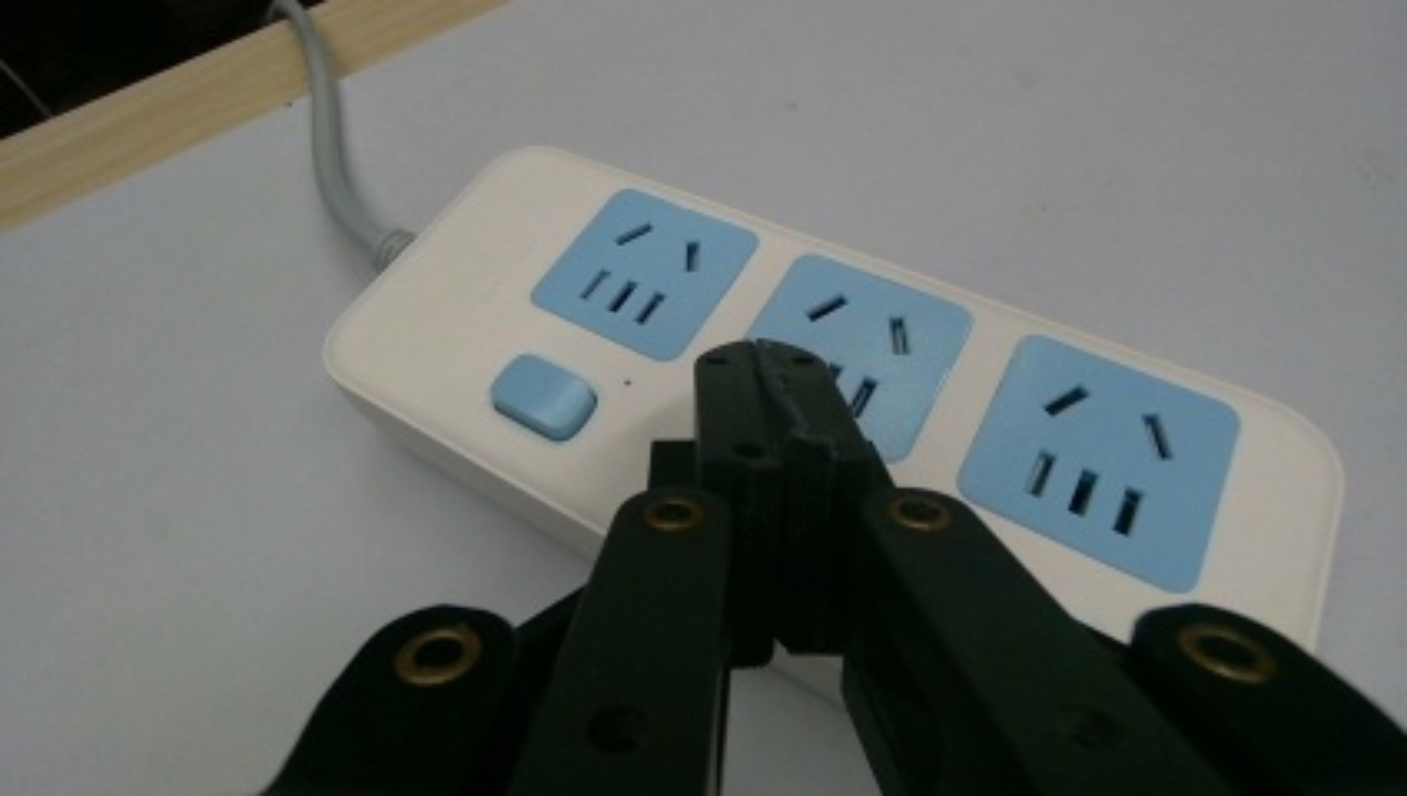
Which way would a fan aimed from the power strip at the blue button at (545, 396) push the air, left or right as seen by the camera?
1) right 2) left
2
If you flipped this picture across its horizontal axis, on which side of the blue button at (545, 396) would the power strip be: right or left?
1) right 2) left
1
